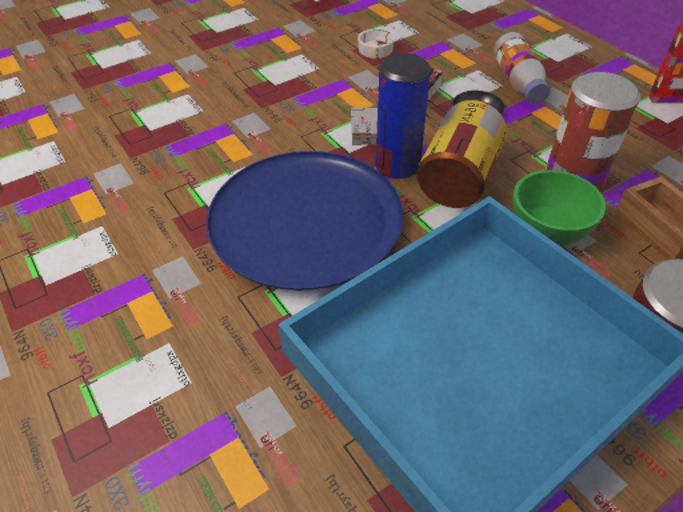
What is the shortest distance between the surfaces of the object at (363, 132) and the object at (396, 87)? 0.018m
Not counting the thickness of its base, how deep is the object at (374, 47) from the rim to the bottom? 0.016m
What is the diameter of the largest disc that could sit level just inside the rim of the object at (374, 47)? 0.048m
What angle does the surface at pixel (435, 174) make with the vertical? 0 degrees
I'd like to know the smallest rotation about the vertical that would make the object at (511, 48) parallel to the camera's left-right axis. 83 degrees
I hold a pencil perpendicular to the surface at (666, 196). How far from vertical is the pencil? 89 degrees
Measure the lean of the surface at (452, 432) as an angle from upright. 90 degrees
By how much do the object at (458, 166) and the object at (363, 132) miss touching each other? 0.068m
